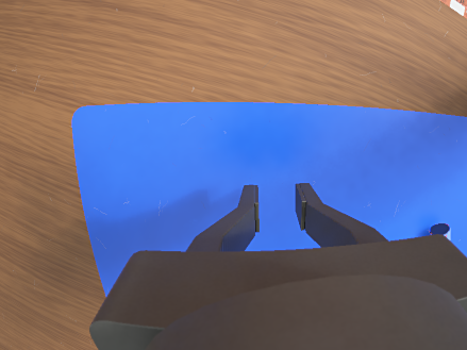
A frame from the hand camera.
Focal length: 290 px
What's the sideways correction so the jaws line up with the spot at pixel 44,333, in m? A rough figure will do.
Left 0.27 m
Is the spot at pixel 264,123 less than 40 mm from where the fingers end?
No
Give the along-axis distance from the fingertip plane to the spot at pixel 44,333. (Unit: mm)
31 mm
